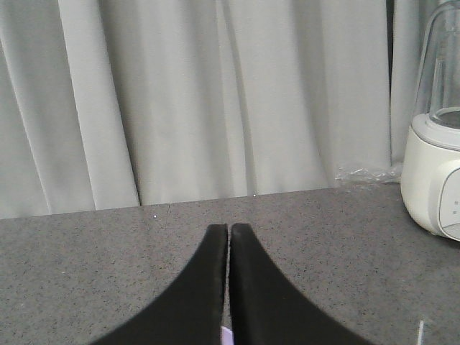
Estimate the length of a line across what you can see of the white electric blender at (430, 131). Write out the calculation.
Real size ≈ 33.8 cm
Endpoints: (430, 19), (430, 231)
Size in the image = 231 − 19 = 212 px
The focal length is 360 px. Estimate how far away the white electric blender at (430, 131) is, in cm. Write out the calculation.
Depth = focal length × real size / size in the image = 360 × 33.8 / 212 = 57.4 cm
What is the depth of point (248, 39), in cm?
68.1
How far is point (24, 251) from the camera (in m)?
0.657
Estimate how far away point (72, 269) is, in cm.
60.0
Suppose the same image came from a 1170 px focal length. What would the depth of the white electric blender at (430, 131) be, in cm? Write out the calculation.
Depth = focal length × real size / size in the image = 1170 × 33.8 / 212 = 186.5 cm
